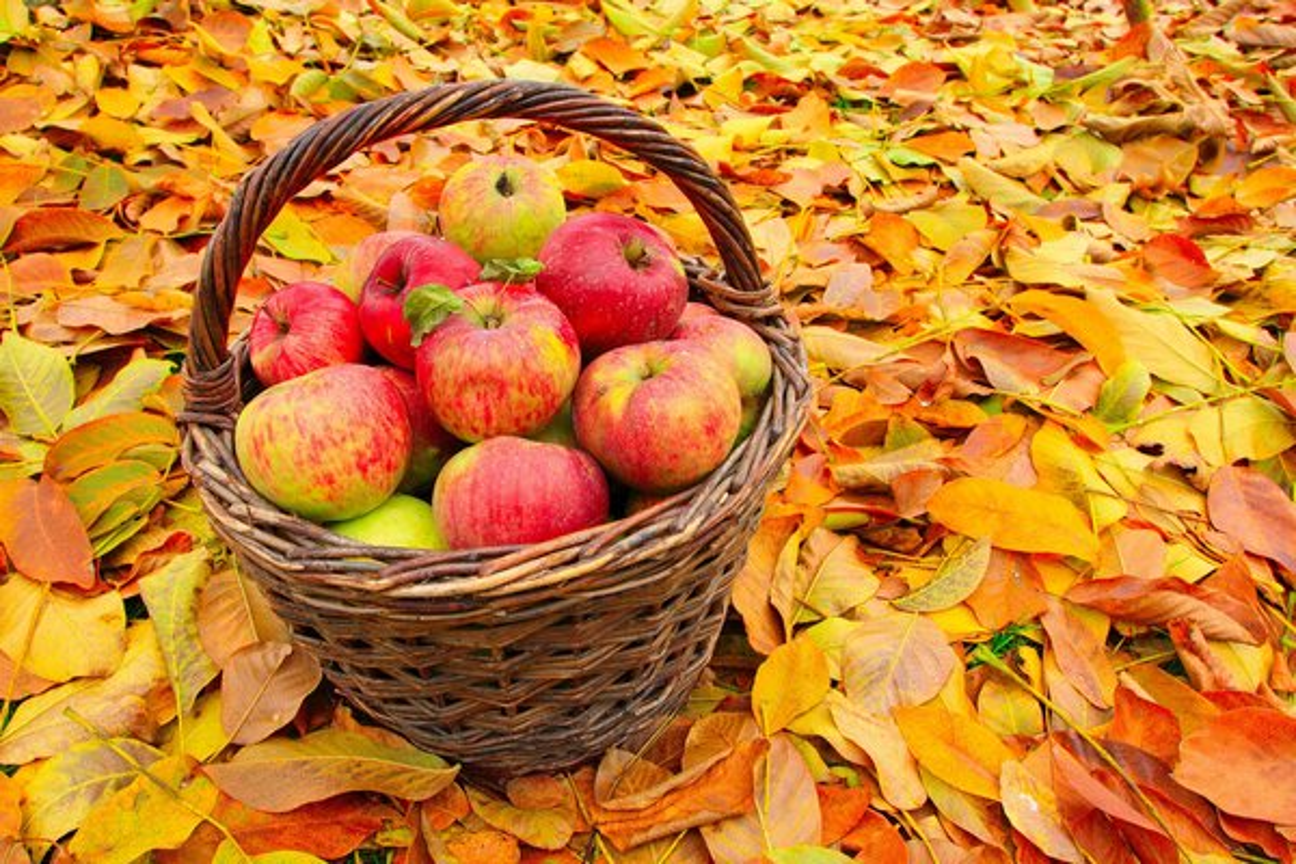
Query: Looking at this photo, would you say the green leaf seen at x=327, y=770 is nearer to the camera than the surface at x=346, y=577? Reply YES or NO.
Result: NO
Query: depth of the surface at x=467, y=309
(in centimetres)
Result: Around 63.5 cm.
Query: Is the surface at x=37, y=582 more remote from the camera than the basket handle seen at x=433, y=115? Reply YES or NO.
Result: YES
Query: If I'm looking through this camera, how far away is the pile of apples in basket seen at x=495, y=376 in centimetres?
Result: The pile of apples in basket seen at x=495, y=376 sits about 61.0 cm away.
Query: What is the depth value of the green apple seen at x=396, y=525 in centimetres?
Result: It's roughly 62.4 cm from the lens.
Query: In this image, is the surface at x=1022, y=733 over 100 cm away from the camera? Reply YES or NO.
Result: NO
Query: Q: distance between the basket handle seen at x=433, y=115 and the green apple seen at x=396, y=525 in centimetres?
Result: About 18.4 cm apart.
